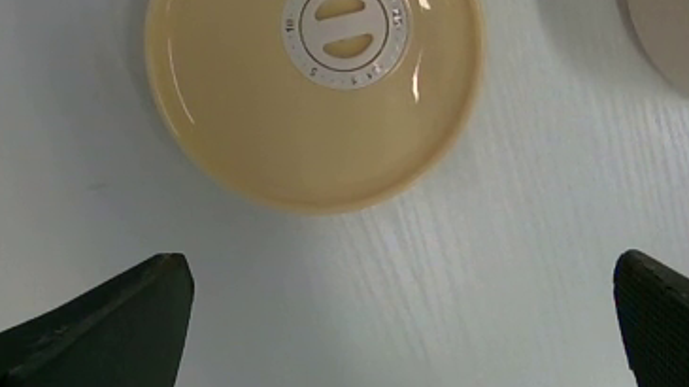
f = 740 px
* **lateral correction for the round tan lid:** left
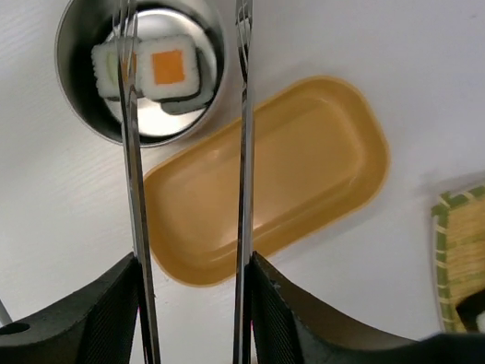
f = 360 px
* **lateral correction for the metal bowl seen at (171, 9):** left
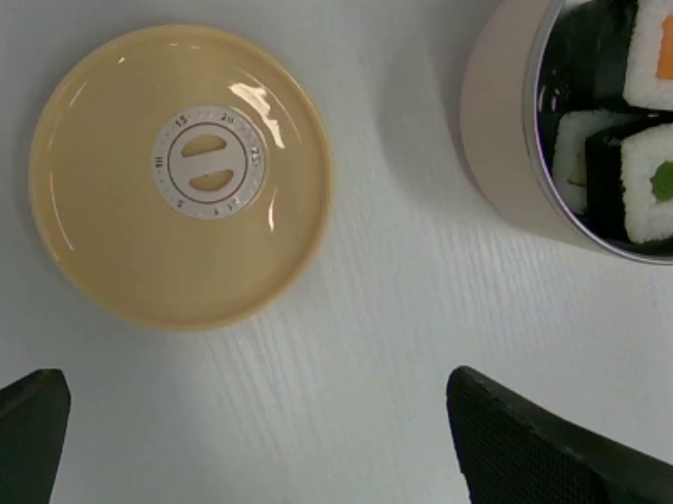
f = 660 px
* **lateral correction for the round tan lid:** left
